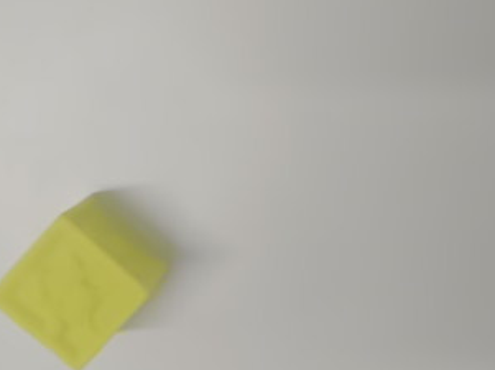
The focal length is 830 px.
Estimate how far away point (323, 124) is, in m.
0.405
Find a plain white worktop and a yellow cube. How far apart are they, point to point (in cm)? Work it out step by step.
Plain white worktop: at (430, 148), depth ≈ 40.7 cm
Yellow cube: at (83, 278), depth ≈ 38.0 cm
Offset across the image ≈ 17.5 cm
Depth offset = 40.7 - 38.0 = 2.7 cm
Distance = sqrt(offset across the image^2 + depth offset^2) = sqrt(17.5^2 + 2.7^2) = 17.7 cm
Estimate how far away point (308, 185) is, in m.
0.414
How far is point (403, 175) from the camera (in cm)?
41.1
